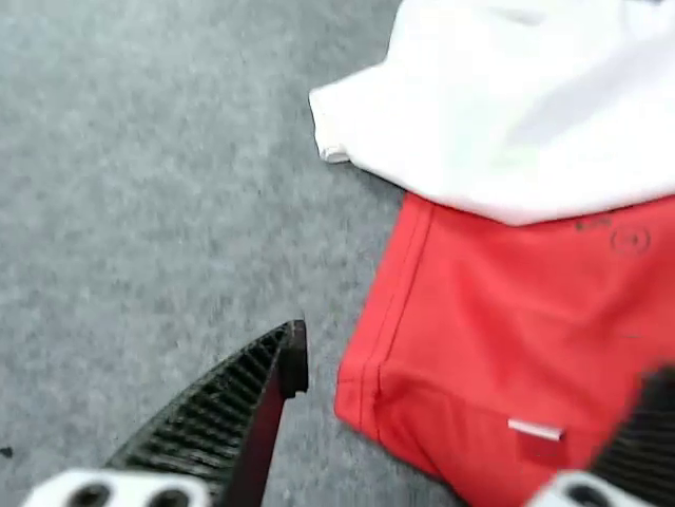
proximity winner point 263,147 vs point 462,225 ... point 462,225
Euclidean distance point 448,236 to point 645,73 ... 12.7 cm
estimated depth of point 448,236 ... 21.8 cm
